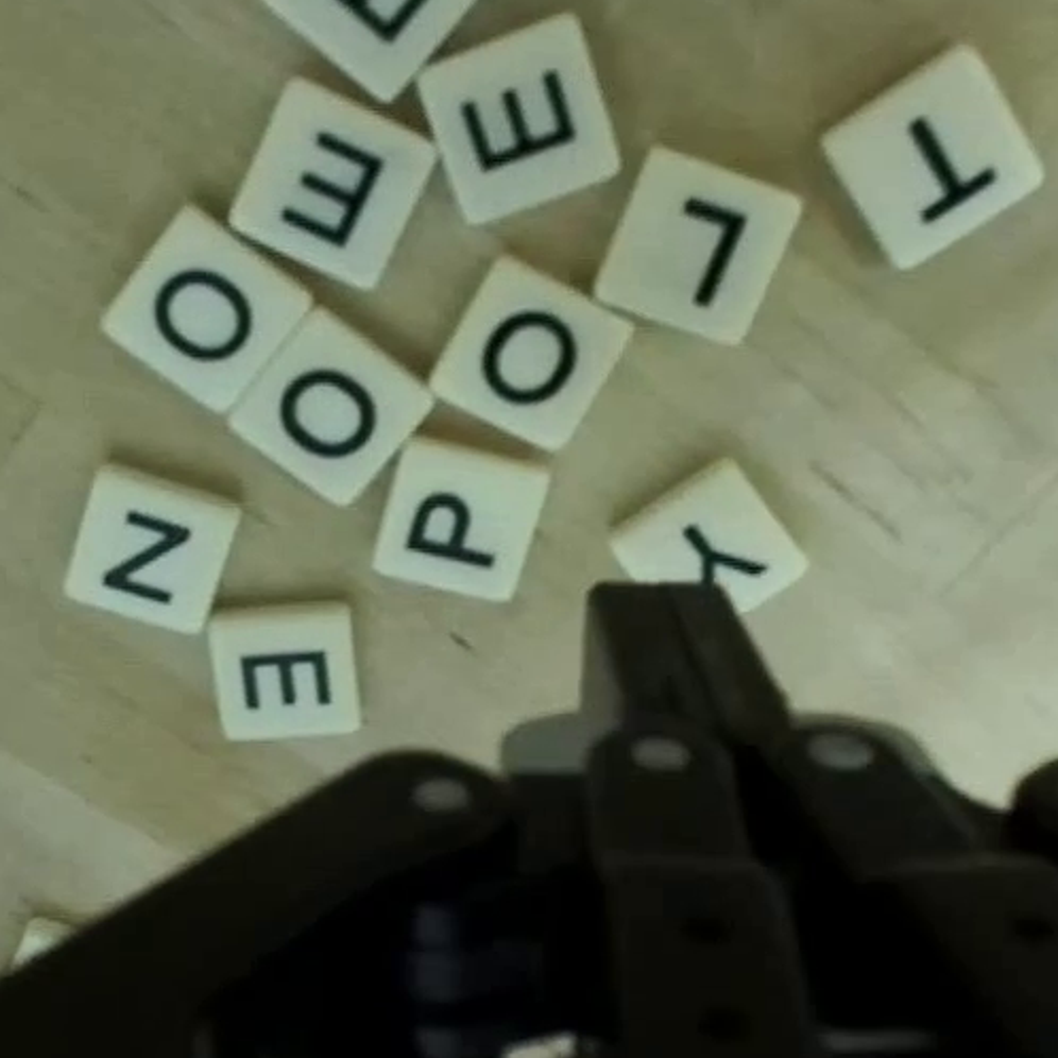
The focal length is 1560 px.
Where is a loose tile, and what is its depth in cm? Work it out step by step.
Location: (328, 406)
Opposite edges: (286, 471), (377, 349)
Span in pixels = √((377 − 286)² + (471 − 349)²) = 152 px
Actual span ≈ 1.9 cm
Depth = focal length × actual span / span in pixels = 1560 × 1.9 / 152 = 19.5 cm
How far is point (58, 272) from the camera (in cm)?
18.5
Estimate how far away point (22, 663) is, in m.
0.21
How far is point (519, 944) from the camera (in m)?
0.12
